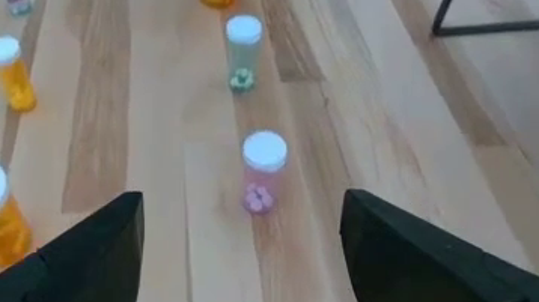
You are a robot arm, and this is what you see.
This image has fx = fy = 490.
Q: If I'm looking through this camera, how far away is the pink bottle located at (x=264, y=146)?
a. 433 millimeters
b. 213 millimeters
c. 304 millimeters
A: c
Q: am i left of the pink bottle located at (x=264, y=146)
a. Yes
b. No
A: a
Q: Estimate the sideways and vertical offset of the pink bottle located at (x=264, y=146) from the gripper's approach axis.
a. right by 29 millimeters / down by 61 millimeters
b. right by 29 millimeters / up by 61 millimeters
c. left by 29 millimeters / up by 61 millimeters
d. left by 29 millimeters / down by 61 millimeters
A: a
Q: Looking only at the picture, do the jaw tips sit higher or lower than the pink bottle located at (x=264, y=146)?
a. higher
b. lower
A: b
